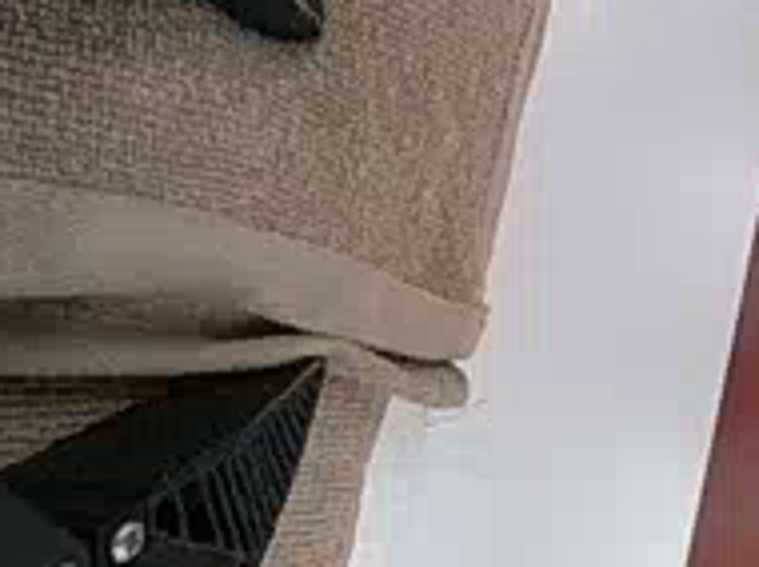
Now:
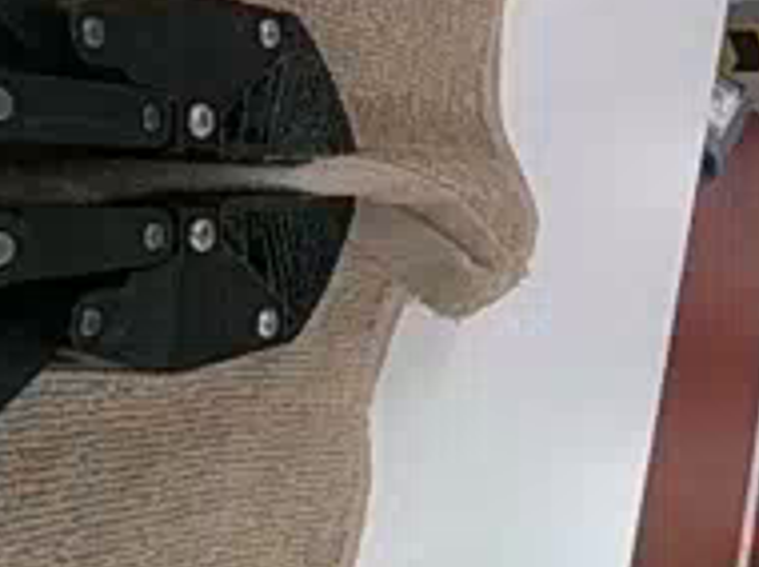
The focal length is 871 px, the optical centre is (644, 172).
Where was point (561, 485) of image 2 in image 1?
[605, 544]
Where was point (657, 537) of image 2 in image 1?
[702, 565]
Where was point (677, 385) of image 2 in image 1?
[727, 410]
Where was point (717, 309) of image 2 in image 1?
out of view
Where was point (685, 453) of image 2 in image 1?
[733, 480]
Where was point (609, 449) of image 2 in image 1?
[659, 503]
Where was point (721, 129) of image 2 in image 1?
out of view
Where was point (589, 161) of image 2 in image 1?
[647, 187]
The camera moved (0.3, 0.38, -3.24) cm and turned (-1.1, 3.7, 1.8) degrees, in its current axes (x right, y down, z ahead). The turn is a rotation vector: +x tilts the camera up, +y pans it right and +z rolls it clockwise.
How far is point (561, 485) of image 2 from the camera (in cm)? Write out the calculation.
In image 1: (605, 544)
Lens distortion: small
Corrected for the turn = (605, 544) rotated by (1.1, -3.7, -1.8) degrees = (560, 528)
Shift in y = 528 − 485 = 43 px
Pixels from centre = 528 − 172 = 356 px
Depth = (focal length × move down − pixels from centre × move ahead) / shift = (871 × 0.38 − 356 × (-3.24)) / 43 = (330.98 − (-1153.44)) / 43 = 1484.42 / 43 = 34.5 cm
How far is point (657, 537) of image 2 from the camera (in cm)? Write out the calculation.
In image 1: (702, 565)
Lens distortion: small
Corrected for the turn = (702, 565) rotated by (1.1, -3.7, -1.8) degrees = (657, 543)
Shift in y = 543 − 537 = 6 px, too small to triangulate
Depth by eye ≈ 234.1 cm
